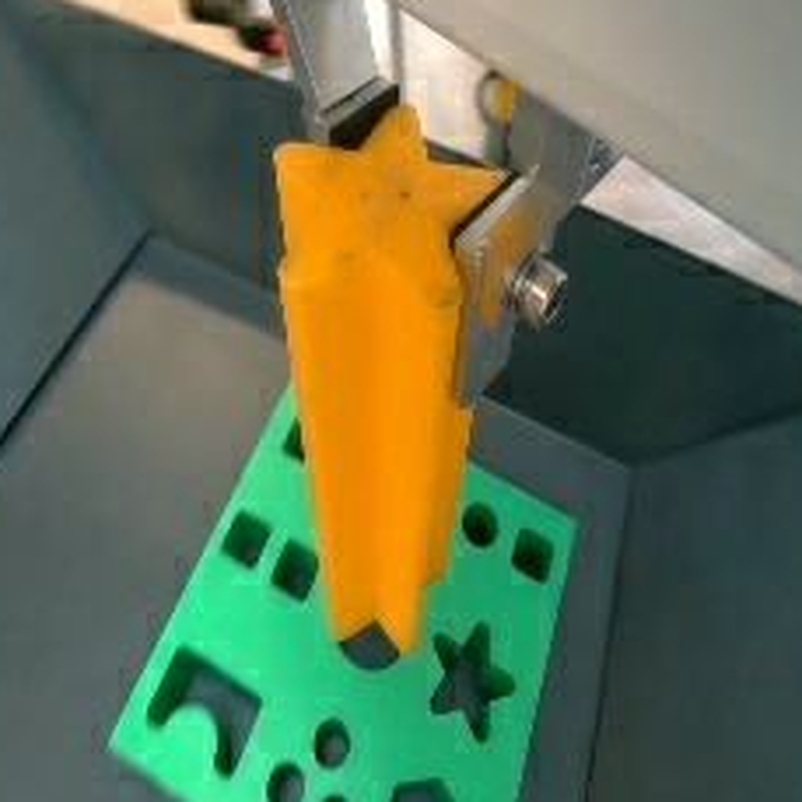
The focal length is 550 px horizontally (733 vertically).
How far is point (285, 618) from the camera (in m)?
0.356
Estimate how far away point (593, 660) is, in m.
0.406
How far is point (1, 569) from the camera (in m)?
0.407
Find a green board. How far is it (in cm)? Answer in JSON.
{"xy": [425, 726], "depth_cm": 33.5}
